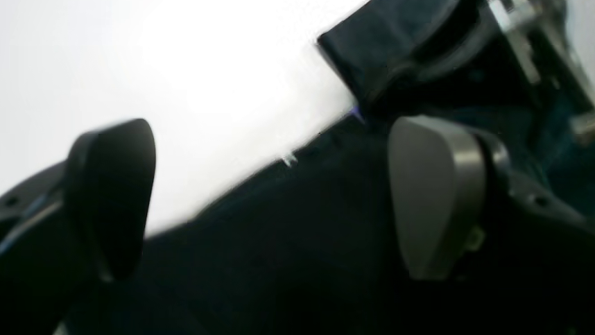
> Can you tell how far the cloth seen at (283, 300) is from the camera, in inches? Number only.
7.6
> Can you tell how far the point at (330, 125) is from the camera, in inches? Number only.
9.2
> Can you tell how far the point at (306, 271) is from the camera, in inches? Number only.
7.7
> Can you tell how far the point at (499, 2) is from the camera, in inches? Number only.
7.7
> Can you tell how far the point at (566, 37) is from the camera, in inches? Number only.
6.7
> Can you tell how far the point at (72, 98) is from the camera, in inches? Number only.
8.6
